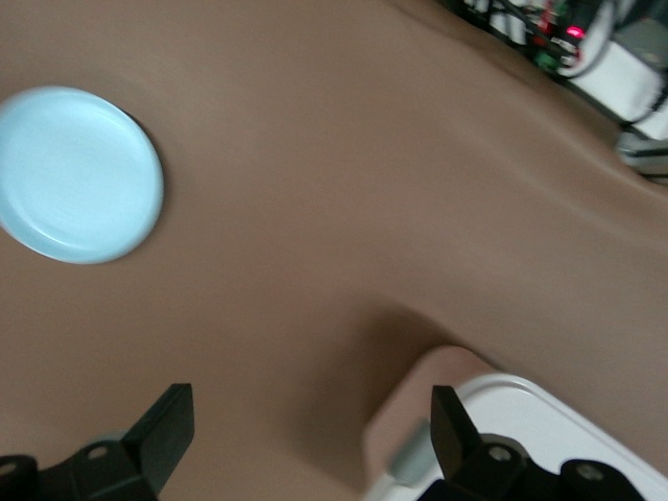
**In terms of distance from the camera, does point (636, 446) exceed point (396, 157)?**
yes

